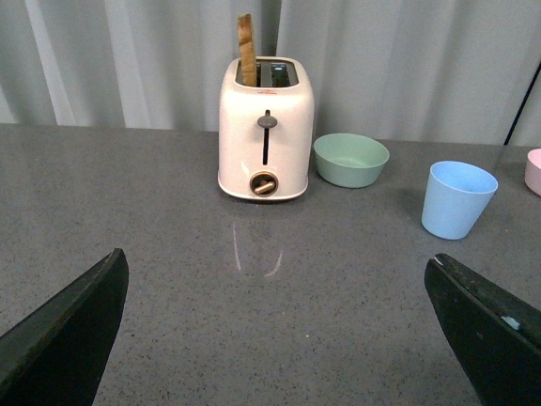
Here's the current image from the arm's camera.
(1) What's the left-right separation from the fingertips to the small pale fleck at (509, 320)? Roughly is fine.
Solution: Right 4 centimeters
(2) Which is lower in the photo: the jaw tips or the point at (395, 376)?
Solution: The point at (395, 376)
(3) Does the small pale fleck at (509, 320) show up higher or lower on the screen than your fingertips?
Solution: Lower
